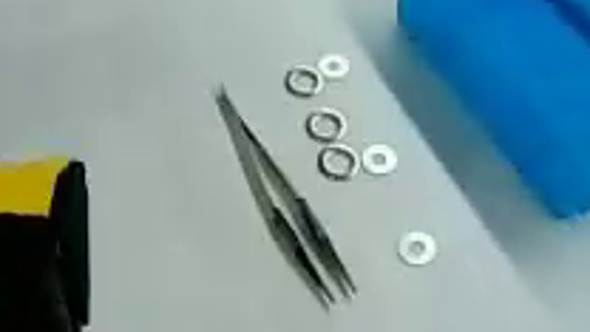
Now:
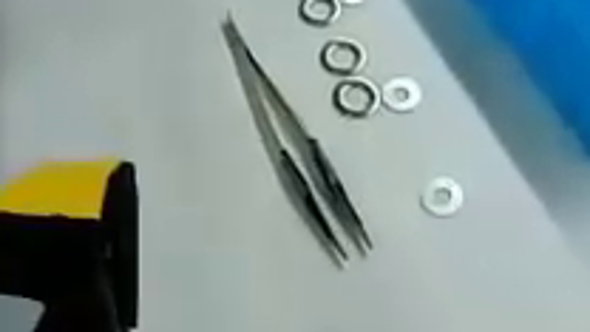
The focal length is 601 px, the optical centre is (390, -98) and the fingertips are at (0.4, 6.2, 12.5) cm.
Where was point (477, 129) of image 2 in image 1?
[448, 190]
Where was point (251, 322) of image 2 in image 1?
out of view
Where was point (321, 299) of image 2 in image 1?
out of view
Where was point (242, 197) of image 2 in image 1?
[238, 249]
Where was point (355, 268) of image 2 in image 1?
[341, 311]
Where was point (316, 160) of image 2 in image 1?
[305, 217]
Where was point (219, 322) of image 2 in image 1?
out of view
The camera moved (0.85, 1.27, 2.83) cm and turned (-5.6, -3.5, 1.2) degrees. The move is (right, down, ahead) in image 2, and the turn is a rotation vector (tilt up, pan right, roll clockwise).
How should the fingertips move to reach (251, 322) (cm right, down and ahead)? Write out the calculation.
Same point in image 1: out of view, so can't triangulate
Depth ≈ 15.8 cm
Right of the camera ≈ -4.6 cm
Down from the camera ≈ 13.7 cm
Offset = (right, down, depth) − fingertips = (-4.6, 13.7, 15.8) − (0.4, 6.2, 12.5) = (-5.0, 7.5, 3.3) cm
Would the fingertips close on that exact spot? no
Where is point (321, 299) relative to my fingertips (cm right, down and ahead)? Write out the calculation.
Same point in image 1: out of view, so can't triangulate
Depth ≈ 16.8 cm
Right of the camera ≈ -2.3 cm
Down from the camera ≈ 13.2 cm
Offset = (right, down, depth) − fingertips = (-2.3, 13.2, 16.8) − (0.4, 6.2, 12.5) = (-2.7, 7.0, 4.3) cm
Would the fingertips close on that exact spot? no
